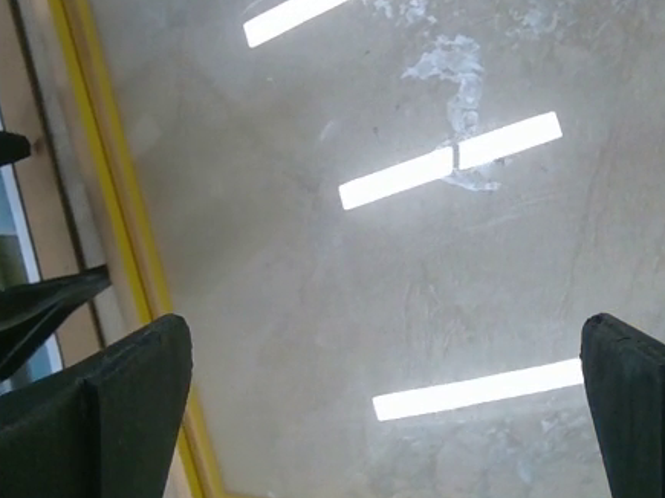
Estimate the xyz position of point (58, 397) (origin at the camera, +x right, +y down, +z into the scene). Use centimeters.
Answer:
(-3.9, 2.1, 9.8)

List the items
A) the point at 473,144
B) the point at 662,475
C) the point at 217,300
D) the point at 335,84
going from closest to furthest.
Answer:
the point at 662,475 → the point at 473,144 → the point at 335,84 → the point at 217,300

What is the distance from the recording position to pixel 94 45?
35.7 centimetres

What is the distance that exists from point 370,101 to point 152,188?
0.476 ft

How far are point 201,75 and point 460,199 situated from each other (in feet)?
0.466

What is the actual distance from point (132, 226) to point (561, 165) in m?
0.237

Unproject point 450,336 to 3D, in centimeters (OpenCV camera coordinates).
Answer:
(5.0, 3.7, 27.8)

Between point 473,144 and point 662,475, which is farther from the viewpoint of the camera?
point 473,144

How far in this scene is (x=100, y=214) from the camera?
14.80 inches

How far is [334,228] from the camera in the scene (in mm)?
298

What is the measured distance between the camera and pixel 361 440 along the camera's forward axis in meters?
0.322

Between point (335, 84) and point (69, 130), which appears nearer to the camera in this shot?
point (335, 84)

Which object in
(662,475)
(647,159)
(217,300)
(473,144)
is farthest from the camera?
(217,300)

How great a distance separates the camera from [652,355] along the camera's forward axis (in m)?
0.108

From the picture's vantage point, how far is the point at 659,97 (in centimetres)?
20.7

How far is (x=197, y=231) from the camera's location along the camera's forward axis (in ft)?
1.145

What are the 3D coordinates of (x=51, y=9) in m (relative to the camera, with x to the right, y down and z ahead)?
(-0.147, -0.126, 0.365)

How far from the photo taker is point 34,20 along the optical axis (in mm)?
377

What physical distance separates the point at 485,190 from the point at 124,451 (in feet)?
0.577

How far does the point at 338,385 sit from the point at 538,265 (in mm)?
122

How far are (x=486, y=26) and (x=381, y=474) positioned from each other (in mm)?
210

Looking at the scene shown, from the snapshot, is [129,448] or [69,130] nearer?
[129,448]

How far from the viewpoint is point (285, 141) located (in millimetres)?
302
